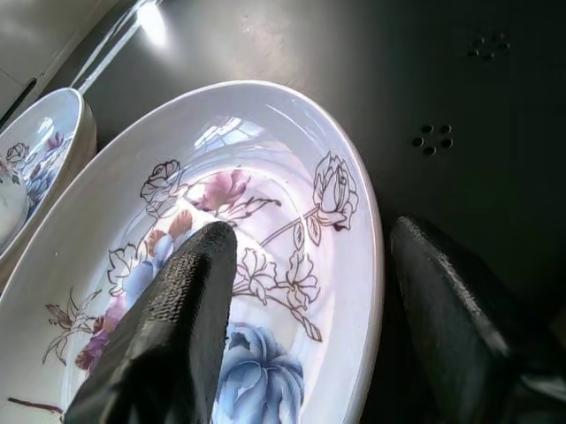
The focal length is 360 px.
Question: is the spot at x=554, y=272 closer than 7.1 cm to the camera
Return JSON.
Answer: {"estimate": false}

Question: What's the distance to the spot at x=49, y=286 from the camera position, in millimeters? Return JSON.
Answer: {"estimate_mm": 203}

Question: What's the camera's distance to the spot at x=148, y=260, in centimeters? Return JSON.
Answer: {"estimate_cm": 19.0}

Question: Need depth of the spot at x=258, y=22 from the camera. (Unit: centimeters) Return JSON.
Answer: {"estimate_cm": 28.4}

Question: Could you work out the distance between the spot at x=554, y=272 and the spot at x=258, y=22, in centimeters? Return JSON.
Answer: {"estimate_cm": 26.4}

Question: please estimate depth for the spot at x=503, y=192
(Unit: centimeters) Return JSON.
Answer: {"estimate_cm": 12.4}

